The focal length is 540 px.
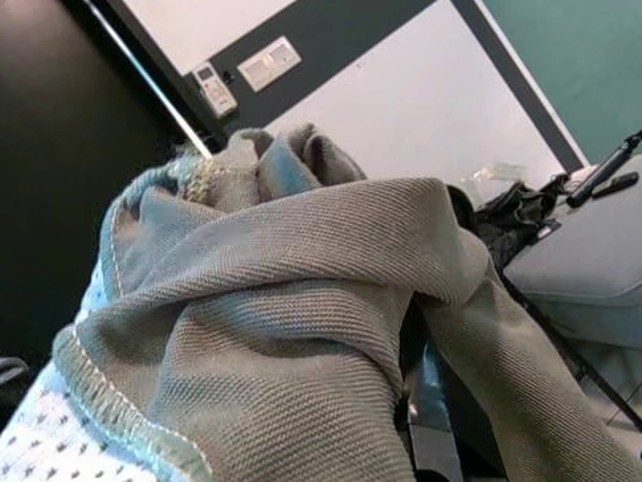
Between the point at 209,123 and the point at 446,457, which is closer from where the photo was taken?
the point at 446,457

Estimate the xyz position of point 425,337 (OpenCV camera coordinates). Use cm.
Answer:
(2.0, 1.8, 10.2)

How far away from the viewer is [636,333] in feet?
3.52

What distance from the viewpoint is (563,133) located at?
156.1 centimetres

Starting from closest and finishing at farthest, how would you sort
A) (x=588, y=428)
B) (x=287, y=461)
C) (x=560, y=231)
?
(x=287, y=461), (x=588, y=428), (x=560, y=231)

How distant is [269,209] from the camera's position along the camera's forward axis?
0.08m

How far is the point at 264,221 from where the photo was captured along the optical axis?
0.266 feet

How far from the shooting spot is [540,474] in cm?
10.5

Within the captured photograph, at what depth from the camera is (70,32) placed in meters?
1.35

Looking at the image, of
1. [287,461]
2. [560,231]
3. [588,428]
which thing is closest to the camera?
[287,461]

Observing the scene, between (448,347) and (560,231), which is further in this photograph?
(560,231)

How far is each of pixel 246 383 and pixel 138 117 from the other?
1431mm

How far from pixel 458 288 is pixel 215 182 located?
0.06 meters

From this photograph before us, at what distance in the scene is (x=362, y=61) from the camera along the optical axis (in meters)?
1.43

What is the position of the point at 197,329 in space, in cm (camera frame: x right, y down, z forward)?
(-1.8, 1.3, 7.7)

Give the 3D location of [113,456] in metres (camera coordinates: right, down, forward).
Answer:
(-0.032, 0.033, 0.082)

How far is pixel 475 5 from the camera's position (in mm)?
1515

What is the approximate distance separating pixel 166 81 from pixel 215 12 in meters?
0.22

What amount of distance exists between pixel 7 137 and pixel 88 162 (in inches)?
7.93

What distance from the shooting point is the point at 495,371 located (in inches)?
4.20

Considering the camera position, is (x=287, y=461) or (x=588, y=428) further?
(x=588, y=428)

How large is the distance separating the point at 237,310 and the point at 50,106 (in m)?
1.47

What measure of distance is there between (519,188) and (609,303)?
431 mm
